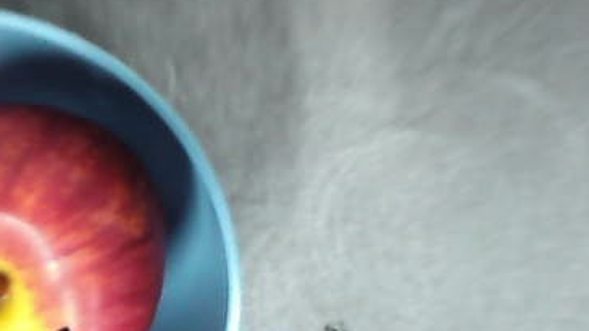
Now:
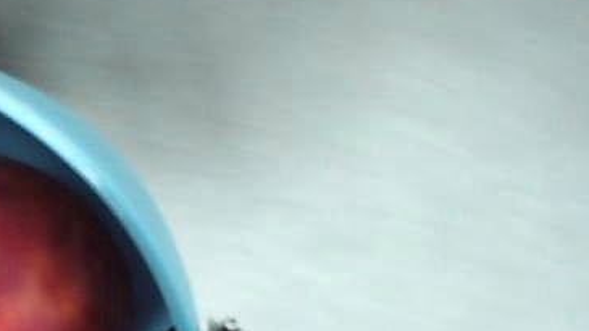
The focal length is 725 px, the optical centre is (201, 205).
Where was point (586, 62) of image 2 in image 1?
[304, 72]
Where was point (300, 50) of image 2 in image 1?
hidden
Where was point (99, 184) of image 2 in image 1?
moved
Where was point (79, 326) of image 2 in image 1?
moved
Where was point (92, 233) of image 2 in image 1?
moved
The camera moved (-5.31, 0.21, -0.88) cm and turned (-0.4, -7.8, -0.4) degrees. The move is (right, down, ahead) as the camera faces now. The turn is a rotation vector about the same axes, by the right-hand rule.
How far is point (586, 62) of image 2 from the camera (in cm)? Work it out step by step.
Same point in image 1: (304, 72)
Lens distortion: small
Corrected for the turn = (304, 72) rotated by (0.4, 7.8, 0.4) degrees = (409, 64)
Parallax in x = 409 - 586 = -177 px
Pixels from centre = 409 - 201 = 208 px
Depth = (focal length · move right - pixels from centre · move ahead) / parallax = (725 · (-5.31) - 208 · (-0.88)) / (-177) = (-3849.75 - (-183.04)) / (-177) = -3666.71 / (-177) = 20.7 cm
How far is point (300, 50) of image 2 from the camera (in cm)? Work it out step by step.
Same point in image 1: hidden, so can't triangulate
Depth ≈ 22.9 cm
